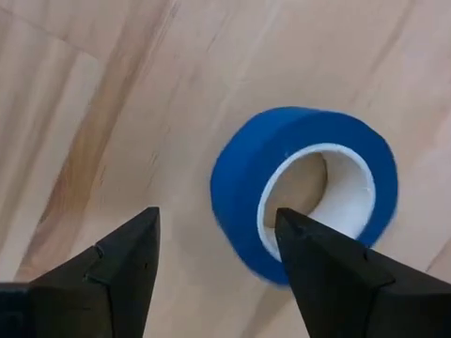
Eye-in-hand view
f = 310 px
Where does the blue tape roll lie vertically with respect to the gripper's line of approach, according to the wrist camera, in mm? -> Move 35 mm up.
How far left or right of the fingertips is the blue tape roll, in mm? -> 19 mm right or so.
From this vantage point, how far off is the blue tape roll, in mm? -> About 94 mm.
